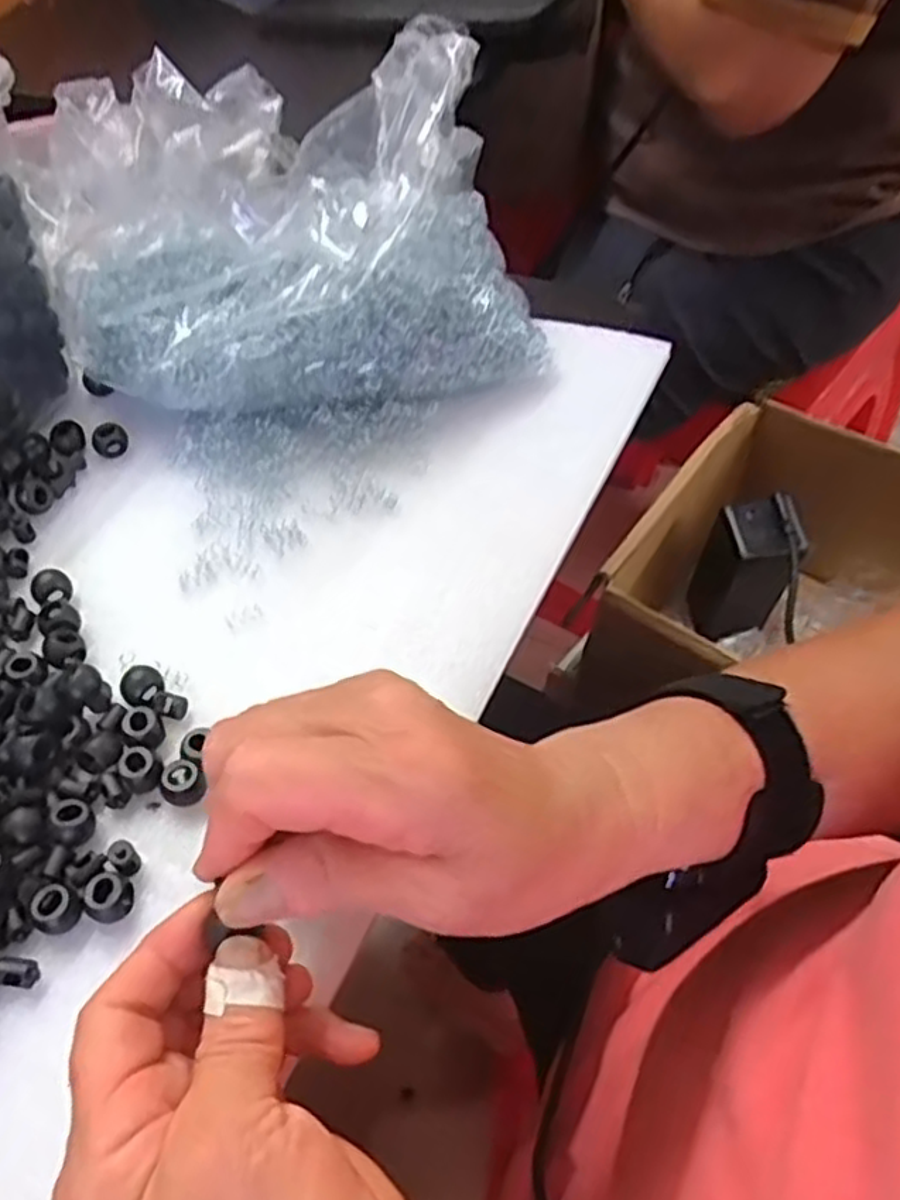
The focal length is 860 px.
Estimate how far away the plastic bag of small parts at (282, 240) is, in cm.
41.6
